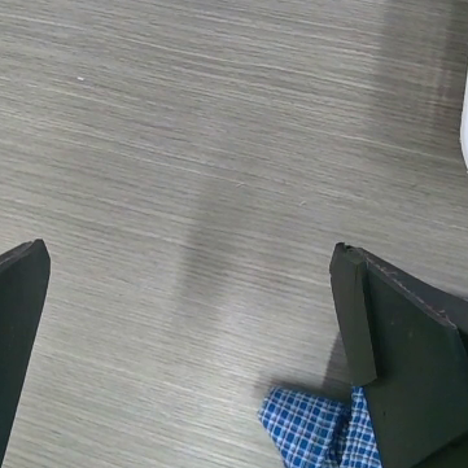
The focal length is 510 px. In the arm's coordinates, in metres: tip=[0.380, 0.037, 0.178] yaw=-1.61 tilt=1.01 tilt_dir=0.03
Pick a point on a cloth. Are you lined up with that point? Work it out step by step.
Cloth: pixel (322, 436)
Going straight down, the gripper lands at: (225, 264)
Offset right in the picture ≈ 0.053 m
Offset up in the picture ≈ -0.090 m
Picture right, in the arm's axes = (cos(yaw), sin(yaw)) = (cos(-1.61), sin(-1.61)) = (-0.039, -0.999)
Picture up, in the arm's axes = (-sin(yaw), cos(yaw)) = (0.999, -0.039)
Move = offset right * picture right + offset up * picture up = 0.053 * (-0.039, -0.999) + (-0.090) * (0.999, -0.039) = (-0.092, -0.049) m
Goal = tip + move = (0.380, 0.037) + (-0.092, -0.049) = (0.288, -0.012) m
Distance to move = sqrt((-0.092)^2 + (-0.049)^2) = 0.104 m
Lined up (within 0.02 m)? 0.104 >= 0.02, so no
